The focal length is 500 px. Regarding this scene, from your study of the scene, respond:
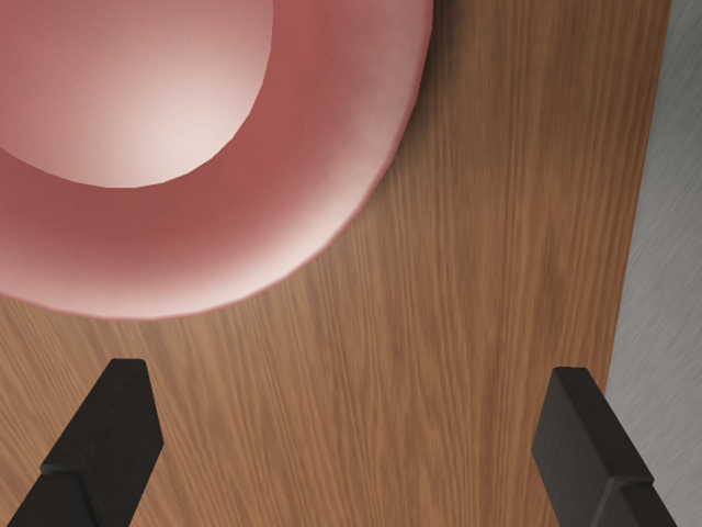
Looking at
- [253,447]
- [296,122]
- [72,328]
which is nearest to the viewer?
[296,122]

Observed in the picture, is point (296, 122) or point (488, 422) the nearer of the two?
point (296, 122)

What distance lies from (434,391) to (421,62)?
0.141 m

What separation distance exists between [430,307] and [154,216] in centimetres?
11.0

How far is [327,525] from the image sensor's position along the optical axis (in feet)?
0.899

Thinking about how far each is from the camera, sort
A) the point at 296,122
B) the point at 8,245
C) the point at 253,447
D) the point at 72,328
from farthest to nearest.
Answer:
1. the point at 253,447
2. the point at 72,328
3. the point at 8,245
4. the point at 296,122

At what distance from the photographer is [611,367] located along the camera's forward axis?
0.213 m

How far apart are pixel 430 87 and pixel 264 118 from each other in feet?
0.177

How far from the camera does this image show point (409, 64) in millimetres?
137

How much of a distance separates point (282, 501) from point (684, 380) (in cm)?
20.1

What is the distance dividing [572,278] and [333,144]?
104 millimetres

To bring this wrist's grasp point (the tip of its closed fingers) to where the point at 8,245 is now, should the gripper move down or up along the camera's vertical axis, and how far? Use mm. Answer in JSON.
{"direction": "up", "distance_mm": 34}

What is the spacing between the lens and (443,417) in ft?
0.753

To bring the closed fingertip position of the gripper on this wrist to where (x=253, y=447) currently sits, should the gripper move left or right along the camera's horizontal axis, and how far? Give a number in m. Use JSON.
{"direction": "left", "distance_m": 0.047}

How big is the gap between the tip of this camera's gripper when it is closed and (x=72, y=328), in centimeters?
17.1

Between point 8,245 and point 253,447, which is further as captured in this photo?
point 253,447

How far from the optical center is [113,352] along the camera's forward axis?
22.3cm

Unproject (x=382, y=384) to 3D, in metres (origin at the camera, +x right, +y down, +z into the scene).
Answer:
(0.014, 0.054, 0.222)

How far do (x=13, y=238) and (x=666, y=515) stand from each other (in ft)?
0.668

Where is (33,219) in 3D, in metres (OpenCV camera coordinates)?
(-0.114, -0.016, 0.181)

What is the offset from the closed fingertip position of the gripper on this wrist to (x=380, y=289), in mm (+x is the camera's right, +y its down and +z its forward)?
(12, -17, 102)

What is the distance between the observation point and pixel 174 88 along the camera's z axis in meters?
0.161

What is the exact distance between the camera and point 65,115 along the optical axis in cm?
16.8

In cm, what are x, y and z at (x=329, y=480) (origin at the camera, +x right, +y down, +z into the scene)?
(-1.1, 11.0, 25.6)

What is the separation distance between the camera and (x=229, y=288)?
0.584 feet

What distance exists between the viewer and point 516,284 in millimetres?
193

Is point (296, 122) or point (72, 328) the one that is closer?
point (296, 122)
